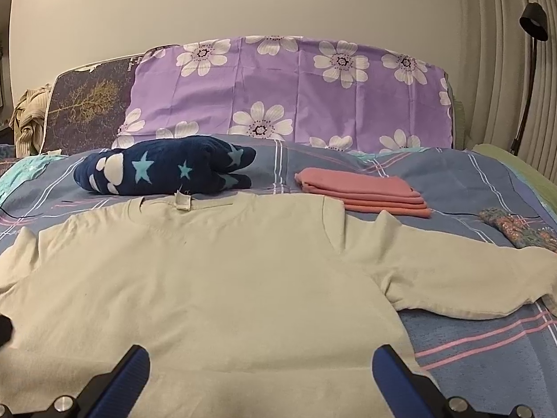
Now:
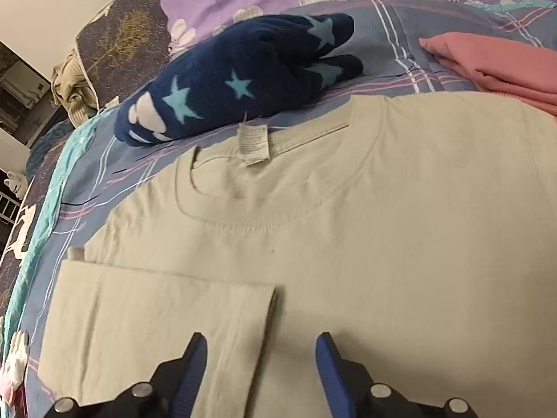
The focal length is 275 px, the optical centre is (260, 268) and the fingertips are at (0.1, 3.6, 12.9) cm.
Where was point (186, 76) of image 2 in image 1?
[155, 154]
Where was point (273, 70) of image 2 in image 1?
[204, 168]
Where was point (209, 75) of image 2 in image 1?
[170, 158]
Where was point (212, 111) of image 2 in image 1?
[159, 181]
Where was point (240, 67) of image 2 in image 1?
[190, 160]
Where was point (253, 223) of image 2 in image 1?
[176, 231]
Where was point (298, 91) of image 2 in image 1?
[211, 184]
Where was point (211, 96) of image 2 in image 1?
[164, 171]
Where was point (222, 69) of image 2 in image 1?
[179, 158]
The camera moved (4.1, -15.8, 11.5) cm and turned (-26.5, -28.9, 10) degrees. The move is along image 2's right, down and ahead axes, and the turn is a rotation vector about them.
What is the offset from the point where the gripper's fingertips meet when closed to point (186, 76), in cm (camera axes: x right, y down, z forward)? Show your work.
Match in image 1: (155, 154)
Lens distortion: too large to triangulate
Depth by eye ≈ 21.4 cm
Right of the camera ≈ -7.2 cm
Down from the camera ≈ -18.8 cm
From the fingertips = (right, down, depth) - fingertips = (-7.2, -18.8, 21.4) - (0.1, 3.6, 12.9) = (-7.3, -22.4, 8.5) cm
Between the fingers? no
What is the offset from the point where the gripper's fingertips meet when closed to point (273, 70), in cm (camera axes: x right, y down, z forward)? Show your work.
Match in image 1: (204, 168)
Lens distortion: too large to triangulate
Depth by eye ≈ 17.3 cm
Right of the camera ≈ 1.0 cm
Down from the camera ≈ -15.4 cm
From the fingertips = (right, down, depth) - fingertips = (1.0, -15.4, 17.3) - (0.1, 3.6, 12.9) = (0.9, -19.0, 4.4) cm
Between the fingers? no
